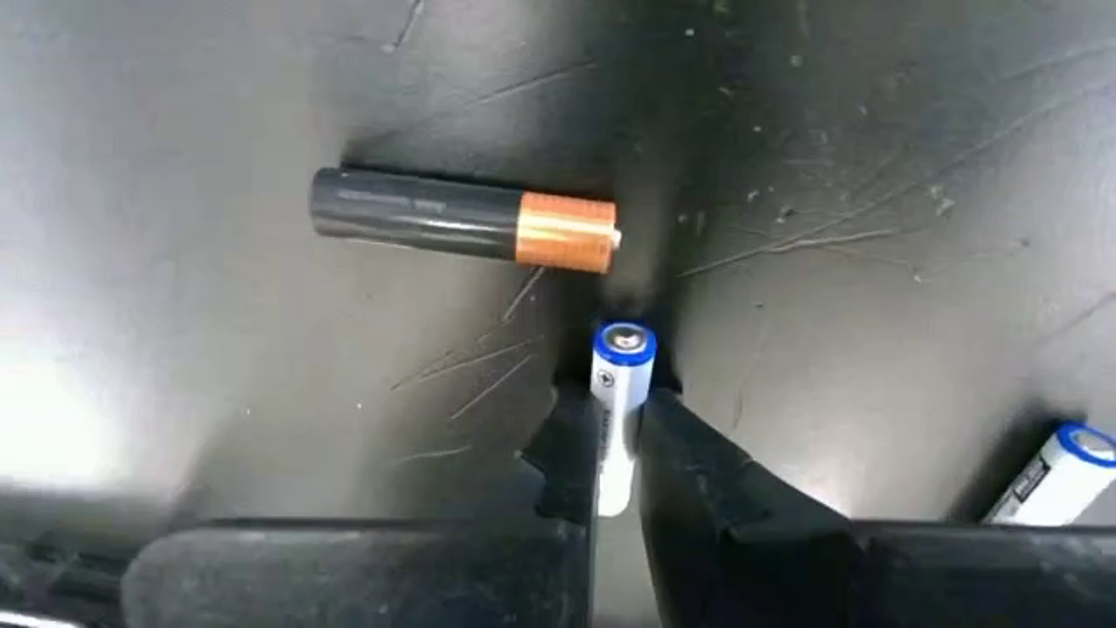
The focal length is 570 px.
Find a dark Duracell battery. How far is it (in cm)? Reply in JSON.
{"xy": [544, 229], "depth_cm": 8.3}
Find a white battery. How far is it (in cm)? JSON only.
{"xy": [1068, 473], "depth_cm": 10.4}
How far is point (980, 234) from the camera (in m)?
0.085
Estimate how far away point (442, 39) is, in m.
0.075
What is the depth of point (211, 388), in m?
0.116
